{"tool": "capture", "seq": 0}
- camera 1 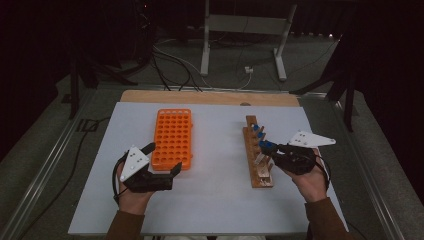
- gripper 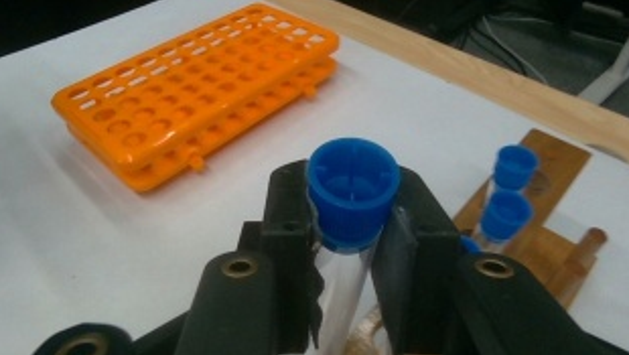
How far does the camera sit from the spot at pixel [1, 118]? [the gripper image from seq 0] 0.417 meters
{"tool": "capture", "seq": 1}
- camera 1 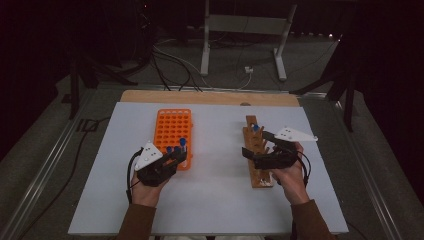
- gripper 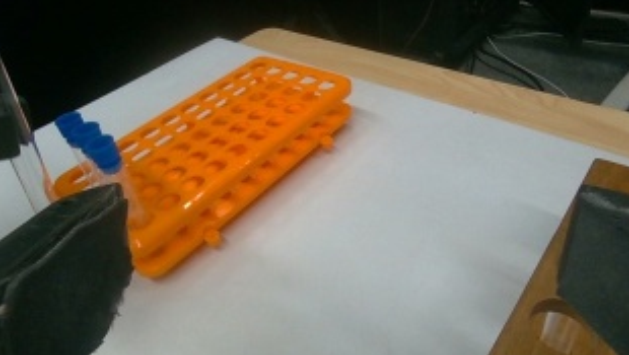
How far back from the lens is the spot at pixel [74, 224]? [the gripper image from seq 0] 0.325 meters
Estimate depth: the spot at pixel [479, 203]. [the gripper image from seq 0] 0.226 meters
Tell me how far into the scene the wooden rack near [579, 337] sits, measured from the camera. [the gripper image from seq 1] 0.160 meters
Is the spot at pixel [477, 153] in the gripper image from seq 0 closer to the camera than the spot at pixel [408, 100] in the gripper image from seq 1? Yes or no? yes
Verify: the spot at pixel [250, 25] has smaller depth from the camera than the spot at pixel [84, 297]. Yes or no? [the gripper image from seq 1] no
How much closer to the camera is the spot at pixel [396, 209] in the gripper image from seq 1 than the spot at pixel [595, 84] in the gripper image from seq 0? 1.151 meters
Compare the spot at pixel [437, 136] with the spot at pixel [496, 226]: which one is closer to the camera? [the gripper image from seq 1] the spot at pixel [496, 226]
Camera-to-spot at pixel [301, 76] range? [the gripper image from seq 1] 0.418 meters
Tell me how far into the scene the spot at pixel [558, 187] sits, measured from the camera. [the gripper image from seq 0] 0.234 meters
